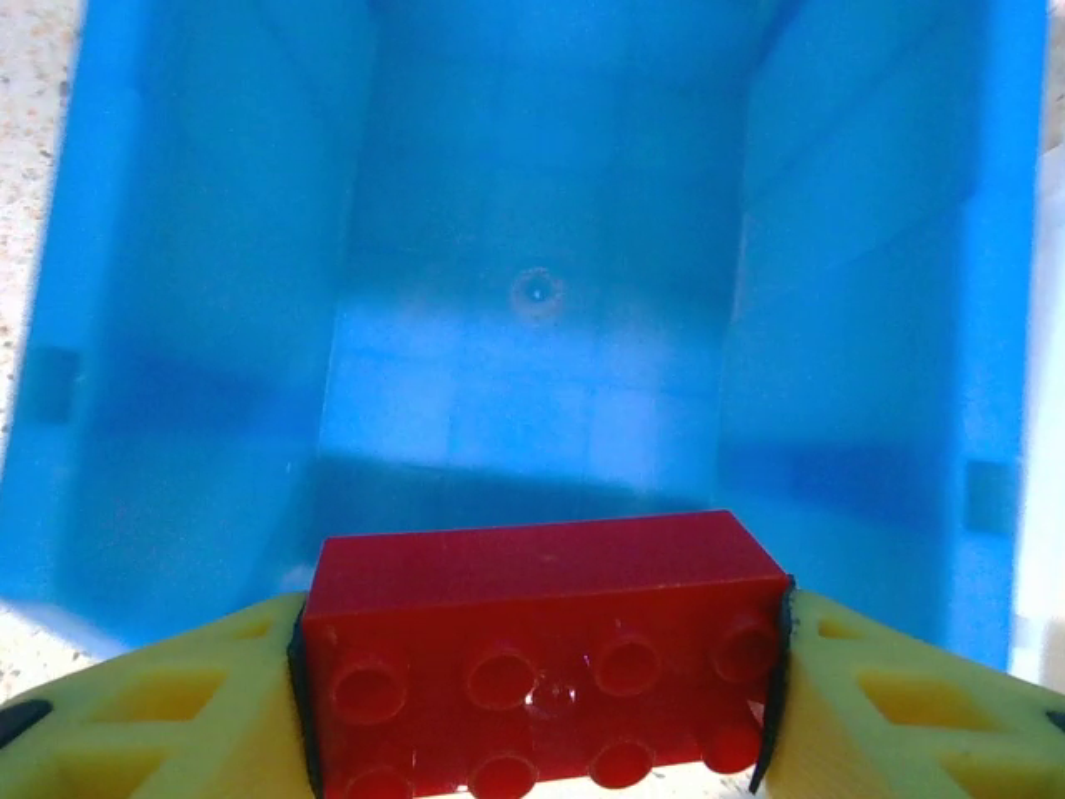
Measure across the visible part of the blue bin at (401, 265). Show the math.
Physical span ≈ 15.3 cm
Edges: (34, 312), (1024, 333)
Apparent span = √((1024 - 34)² + (333 - 312)²) = 990 px
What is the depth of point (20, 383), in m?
0.096
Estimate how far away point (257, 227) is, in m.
0.148
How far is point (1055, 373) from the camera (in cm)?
21.0
